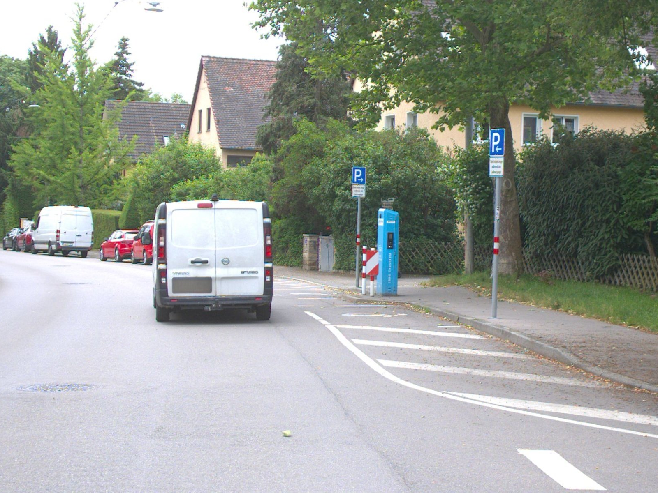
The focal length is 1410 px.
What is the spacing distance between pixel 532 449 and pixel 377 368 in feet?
18.8

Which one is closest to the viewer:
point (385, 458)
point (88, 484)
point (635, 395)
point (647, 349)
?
point (88, 484)

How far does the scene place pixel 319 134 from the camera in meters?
45.7

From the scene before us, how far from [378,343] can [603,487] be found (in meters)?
10.3

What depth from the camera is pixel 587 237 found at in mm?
31543

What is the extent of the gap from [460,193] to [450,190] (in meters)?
1.24

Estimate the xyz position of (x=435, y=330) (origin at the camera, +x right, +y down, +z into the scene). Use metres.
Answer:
(1.59, 1.25, 21.03)

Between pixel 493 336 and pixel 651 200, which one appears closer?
pixel 493 336

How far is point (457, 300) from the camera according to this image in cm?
2740

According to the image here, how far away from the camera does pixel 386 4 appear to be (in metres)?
31.8

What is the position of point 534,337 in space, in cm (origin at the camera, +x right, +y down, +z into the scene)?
(273, 120, 1880)

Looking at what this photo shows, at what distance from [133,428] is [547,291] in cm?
1800

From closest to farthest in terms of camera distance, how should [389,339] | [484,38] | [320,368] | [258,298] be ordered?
[320,368], [389,339], [258,298], [484,38]

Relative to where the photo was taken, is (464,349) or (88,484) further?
(464,349)

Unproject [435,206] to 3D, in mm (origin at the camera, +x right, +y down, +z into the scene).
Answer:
(3185, -1190, 42261)

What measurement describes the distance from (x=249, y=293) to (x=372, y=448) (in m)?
11.7

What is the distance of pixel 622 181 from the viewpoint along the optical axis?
30.5 meters

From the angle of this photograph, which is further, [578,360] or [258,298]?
[258,298]

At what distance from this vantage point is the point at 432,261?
140ft

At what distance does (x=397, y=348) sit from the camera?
18291mm

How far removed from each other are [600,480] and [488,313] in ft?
48.7

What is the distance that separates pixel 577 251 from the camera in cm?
3203

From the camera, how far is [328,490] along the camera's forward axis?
27.0 feet
